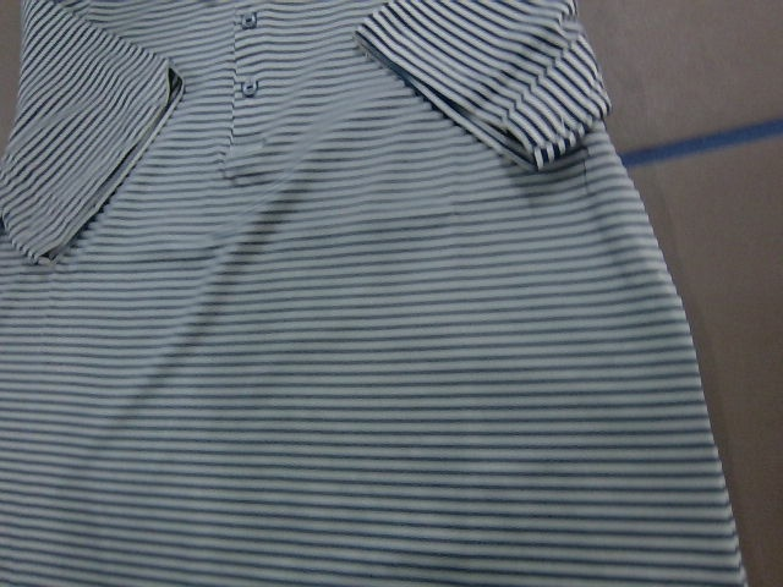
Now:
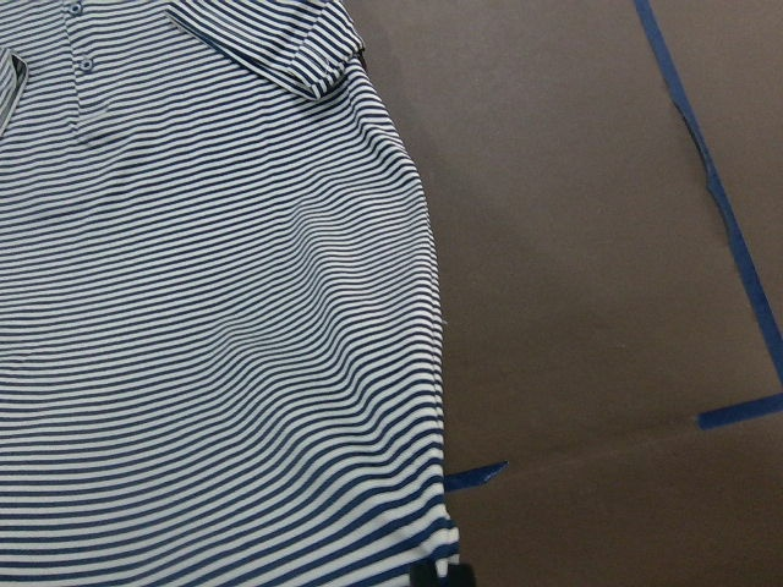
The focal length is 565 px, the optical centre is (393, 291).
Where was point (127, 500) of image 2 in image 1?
out of view
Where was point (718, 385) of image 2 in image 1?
out of view
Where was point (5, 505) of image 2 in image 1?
out of view
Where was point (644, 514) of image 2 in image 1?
out of view
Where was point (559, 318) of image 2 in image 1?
out of view
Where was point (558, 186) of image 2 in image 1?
out of view
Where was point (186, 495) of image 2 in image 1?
out of view
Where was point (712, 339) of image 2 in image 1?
out of view
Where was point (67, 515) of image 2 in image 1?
out of view
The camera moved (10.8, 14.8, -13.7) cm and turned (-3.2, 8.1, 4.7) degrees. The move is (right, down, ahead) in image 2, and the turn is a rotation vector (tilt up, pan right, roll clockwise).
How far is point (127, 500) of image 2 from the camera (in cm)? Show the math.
In image 1: out of view, so can't triangulate
Depth by eye ≈ 28.9 cm
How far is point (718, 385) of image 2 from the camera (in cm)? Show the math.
In image 1: out of view, so can't triangulate
Depth by eye ≈ 34.9 cm
